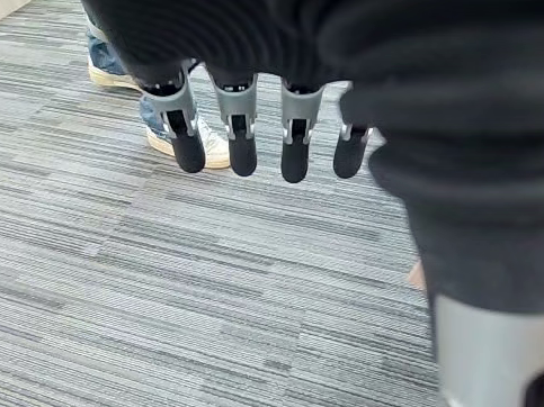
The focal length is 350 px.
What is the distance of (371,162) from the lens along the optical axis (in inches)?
2.95

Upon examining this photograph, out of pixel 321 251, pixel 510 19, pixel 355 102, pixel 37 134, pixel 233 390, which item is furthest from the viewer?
pixel 37 134

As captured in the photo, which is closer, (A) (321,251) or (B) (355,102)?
(B) (355,102)

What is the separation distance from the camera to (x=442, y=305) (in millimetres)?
76

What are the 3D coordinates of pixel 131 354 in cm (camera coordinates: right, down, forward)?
(-22.6, 24.3, 53.3)

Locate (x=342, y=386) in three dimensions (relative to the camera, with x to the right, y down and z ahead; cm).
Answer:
(10.6, 27.2, 50.1)

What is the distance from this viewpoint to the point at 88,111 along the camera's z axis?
0.991m

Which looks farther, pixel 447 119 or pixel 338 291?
pixel 338 291

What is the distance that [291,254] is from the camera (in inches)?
26.24

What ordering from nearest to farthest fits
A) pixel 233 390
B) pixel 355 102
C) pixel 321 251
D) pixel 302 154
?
pixel 355 102 → pixel 302 154 → pixel 233 390 → pixel 321 251

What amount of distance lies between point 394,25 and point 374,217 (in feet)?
2.302

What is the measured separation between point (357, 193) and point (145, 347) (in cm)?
52.1

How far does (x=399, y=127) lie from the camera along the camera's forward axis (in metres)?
0.064

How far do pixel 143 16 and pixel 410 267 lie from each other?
653 mm

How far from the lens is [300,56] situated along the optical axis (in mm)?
87

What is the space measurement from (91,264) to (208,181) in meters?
0.304

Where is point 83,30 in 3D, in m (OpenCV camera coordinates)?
(-0.665, -0.605, 1.303)

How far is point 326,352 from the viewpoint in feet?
1.755

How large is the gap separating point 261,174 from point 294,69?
28.84 inches

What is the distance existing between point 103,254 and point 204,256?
0.201m

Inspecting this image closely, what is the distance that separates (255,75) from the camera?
0.149 metres

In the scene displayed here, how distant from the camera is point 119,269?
0.646 m

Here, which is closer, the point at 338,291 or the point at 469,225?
the point at 469,225
